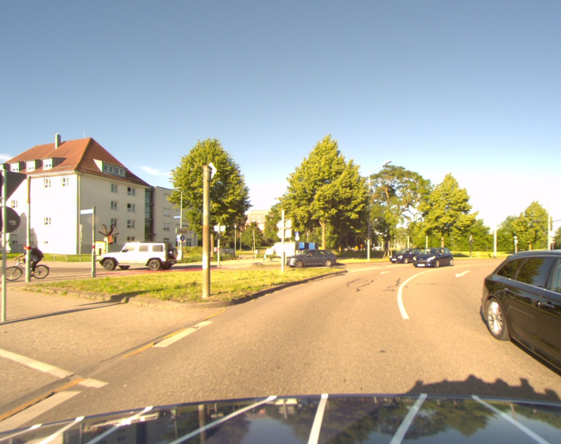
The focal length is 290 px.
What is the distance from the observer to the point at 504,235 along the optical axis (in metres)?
66.7

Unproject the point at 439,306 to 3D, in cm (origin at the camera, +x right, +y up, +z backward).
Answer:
(458, -240, -761)

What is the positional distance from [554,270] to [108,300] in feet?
34.5

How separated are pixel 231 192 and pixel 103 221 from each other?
29281mm

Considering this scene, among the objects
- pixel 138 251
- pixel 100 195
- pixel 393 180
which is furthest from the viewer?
pixel 100 195

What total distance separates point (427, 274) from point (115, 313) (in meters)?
15.9

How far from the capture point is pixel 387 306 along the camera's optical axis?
26.2 feet

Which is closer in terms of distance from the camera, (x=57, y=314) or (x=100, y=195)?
(x=57, y=314)

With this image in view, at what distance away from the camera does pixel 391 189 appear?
4491cm

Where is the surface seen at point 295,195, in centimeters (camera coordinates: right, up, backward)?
(159, 238, -2741)

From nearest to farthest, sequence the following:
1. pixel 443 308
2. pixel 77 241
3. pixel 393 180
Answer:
pixel 443 308 < pixel 393 180 < pixel 77 241

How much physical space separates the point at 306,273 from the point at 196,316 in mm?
9108

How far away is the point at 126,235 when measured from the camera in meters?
51.8

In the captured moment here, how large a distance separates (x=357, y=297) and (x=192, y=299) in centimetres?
535

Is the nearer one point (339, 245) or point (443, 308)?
point (443, 308)

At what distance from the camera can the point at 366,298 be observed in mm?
9457

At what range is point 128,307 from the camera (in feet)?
27.9

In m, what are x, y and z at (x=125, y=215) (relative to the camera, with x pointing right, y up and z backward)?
(-24.25, 0.86, -51.93)

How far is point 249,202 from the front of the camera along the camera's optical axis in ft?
104

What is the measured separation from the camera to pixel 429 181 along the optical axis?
37.6 m

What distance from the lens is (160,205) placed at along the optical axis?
58614 millimetres

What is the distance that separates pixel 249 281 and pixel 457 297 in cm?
819

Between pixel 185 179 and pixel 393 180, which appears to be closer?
pixel 185 179
